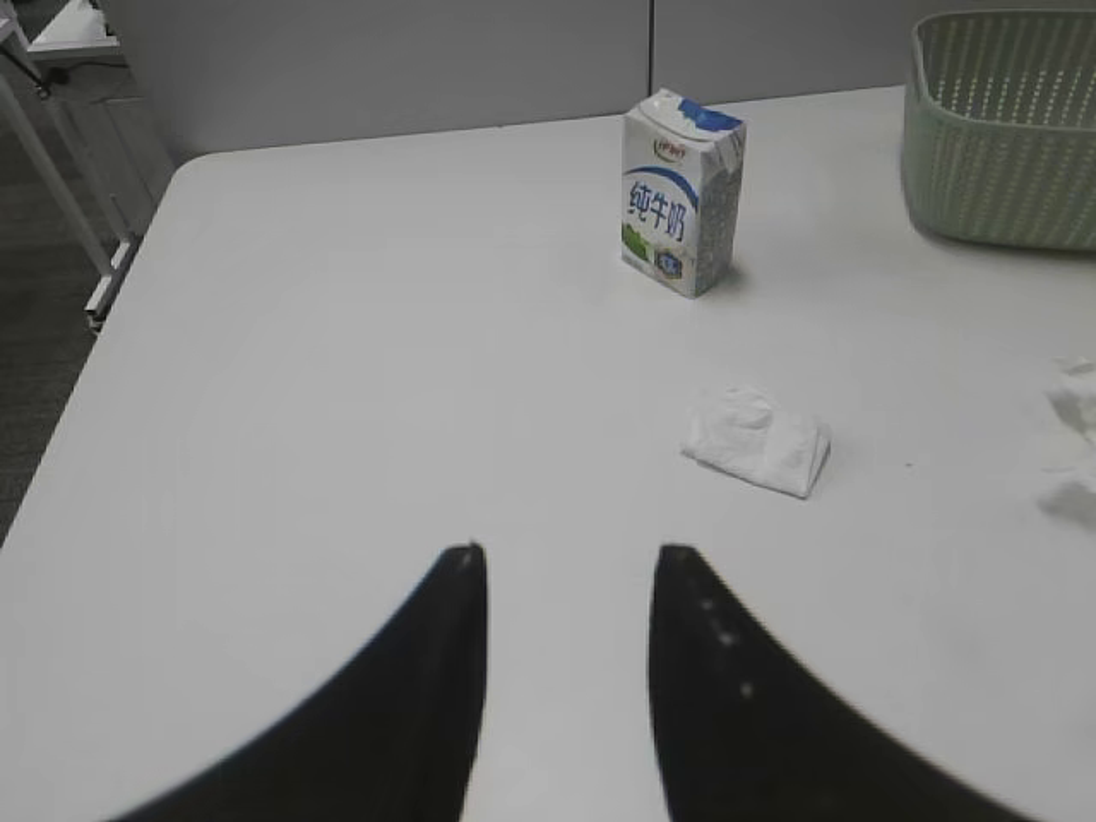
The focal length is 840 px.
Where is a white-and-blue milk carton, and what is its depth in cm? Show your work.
Position in the image: (680, 194)
Edges: (673, 290), (686, 99)
Size in the image = sqrt((686 - 673)^2 + (290 - 99)^2) = 191 px
True size: about 10.9 cm
Depth = focal length * true size / size in the image = 840 * 10.9 / 191 = 47.9 cm
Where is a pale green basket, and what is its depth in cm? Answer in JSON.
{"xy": [1012, 129], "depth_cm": 45.4}
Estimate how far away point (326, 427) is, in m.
0.456
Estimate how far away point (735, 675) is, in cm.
8.3
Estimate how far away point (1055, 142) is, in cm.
45.2
